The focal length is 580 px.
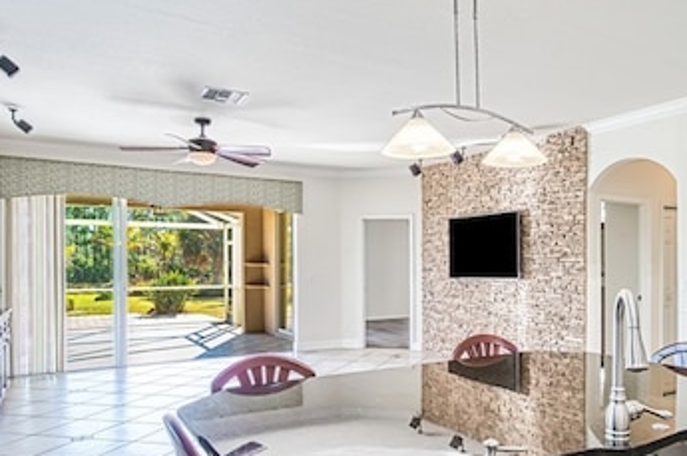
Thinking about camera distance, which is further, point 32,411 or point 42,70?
point 32,411

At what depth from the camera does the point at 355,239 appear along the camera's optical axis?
9.13 meters

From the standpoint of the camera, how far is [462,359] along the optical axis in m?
2.83

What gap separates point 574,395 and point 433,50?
8.65 ft

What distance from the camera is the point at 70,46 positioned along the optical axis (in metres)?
4.23

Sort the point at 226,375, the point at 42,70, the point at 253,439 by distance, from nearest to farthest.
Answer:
the point at 253,439 < the point at 226,375 < the point at 42,70

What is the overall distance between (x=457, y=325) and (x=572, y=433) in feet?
20.4

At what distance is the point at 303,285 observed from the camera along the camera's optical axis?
888 cm

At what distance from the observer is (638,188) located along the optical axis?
5.92 m

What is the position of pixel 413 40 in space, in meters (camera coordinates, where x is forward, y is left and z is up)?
(3.70, -0.46, 1.16)

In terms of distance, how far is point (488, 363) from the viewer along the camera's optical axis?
2597mm

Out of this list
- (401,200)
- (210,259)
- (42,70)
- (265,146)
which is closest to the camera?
(42,70)

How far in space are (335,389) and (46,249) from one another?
652 centimetres

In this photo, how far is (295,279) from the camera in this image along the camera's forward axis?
350 inches

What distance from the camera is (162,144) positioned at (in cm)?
750

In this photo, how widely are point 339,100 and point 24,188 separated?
4167 mm

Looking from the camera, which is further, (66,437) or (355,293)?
(355,293)

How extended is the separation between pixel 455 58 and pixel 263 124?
8.99 ft

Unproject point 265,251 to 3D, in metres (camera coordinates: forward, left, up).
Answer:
(11.44, 1.36, -0.48)

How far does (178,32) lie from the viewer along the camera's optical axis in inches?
152

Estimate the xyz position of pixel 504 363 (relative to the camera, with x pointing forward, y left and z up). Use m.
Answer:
(2.57, -0.75, -0.63)

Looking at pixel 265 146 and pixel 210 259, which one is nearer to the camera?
pixel 265 146

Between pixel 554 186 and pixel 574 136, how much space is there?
22.4 inches
